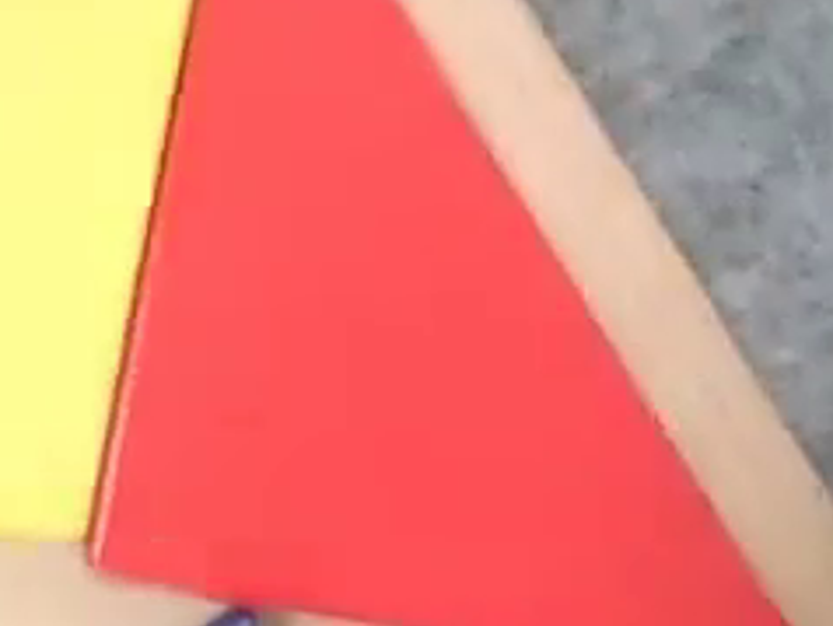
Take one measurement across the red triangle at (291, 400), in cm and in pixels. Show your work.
Real size: about 4.6 cm
Edge pixels: (96, 522), (545, 243)
Size in the image = sqrt((545 - 96)^2 + (522 - 243)^2) = 529 px
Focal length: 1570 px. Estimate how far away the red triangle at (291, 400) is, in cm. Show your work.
Depth = focal length * real size / size in the image = 1570 * 4.6 / 529 = 13.7 cm
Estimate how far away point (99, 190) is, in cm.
13.3
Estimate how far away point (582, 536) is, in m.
0.14
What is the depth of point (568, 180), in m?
0.14
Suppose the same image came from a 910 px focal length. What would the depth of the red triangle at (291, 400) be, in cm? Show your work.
Depth = focal length * real size / size in the image = 910 * 4.6 / 529 = 7.9 cm
